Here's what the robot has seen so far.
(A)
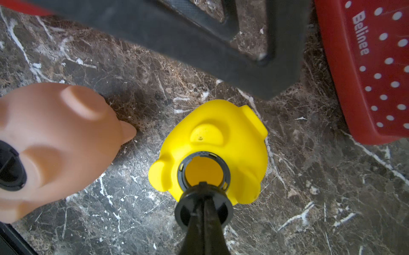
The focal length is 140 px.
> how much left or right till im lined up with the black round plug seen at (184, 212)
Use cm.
Left 1.3 cm
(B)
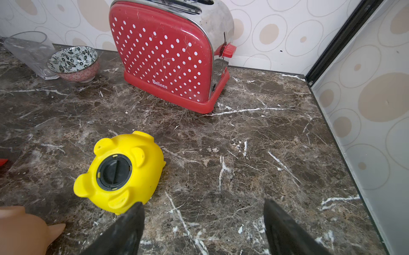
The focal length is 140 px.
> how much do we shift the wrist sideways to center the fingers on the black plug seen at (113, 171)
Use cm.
Left 12.8 cm
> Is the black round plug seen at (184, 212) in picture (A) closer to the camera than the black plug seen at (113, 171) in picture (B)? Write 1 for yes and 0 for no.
1
